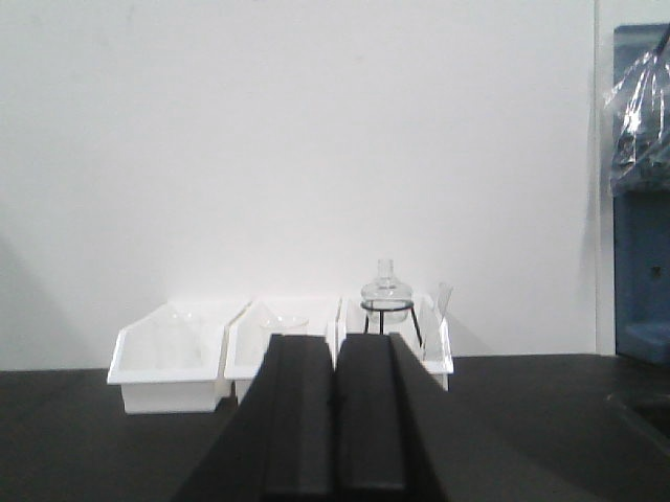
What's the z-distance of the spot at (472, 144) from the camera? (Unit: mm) 893
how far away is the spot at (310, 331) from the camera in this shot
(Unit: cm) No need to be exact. 87
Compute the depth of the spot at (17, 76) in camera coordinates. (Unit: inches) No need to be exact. 36
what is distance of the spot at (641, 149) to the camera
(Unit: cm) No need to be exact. 78
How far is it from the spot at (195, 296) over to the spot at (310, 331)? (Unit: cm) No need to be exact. 23
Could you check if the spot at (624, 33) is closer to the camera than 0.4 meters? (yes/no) No.
